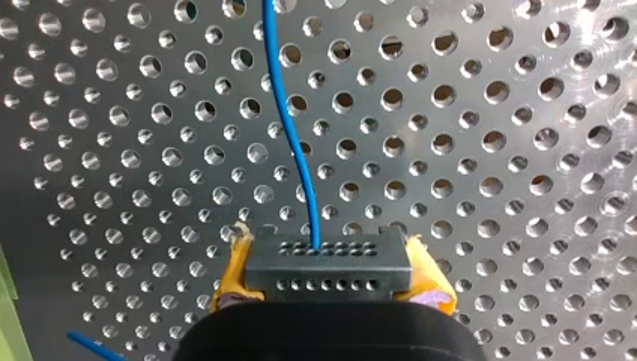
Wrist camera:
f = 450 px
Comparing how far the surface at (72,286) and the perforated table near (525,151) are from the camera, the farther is the surface at (72,286).
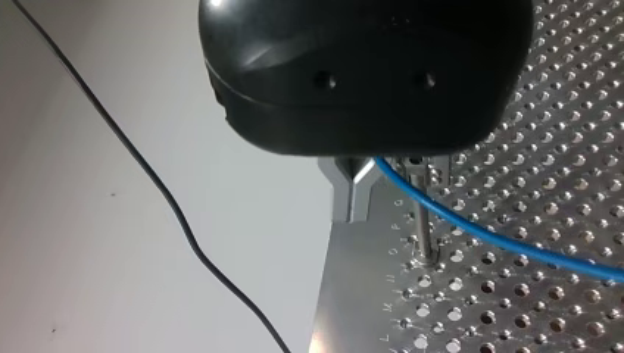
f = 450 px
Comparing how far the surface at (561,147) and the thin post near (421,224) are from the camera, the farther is the surface at (561,147).
